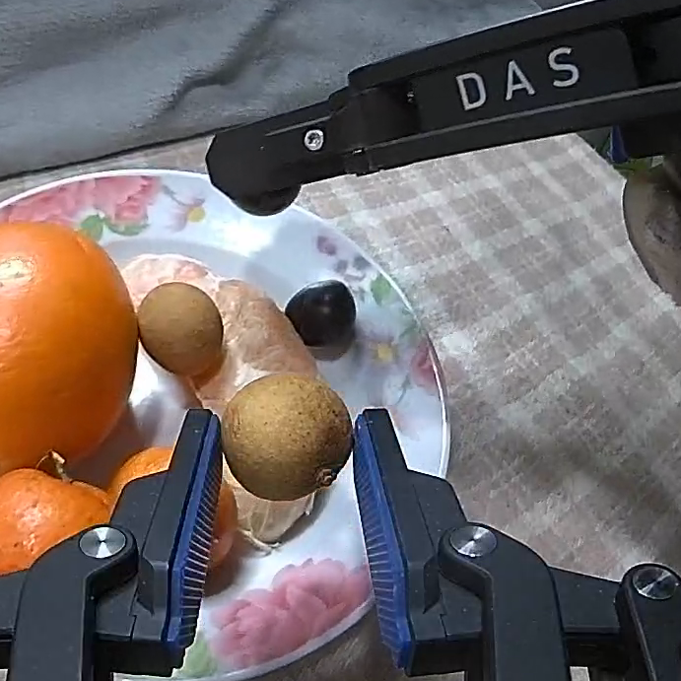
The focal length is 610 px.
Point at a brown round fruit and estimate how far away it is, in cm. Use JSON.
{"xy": [286, 424], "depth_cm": 11.1}
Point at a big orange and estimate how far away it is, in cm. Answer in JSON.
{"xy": [29, 316], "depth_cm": 13.7}
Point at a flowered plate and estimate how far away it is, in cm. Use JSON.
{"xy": [269, 610], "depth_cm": 13.6}
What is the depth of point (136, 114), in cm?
27.8
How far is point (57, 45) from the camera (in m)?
0.255
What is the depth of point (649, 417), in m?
0.230
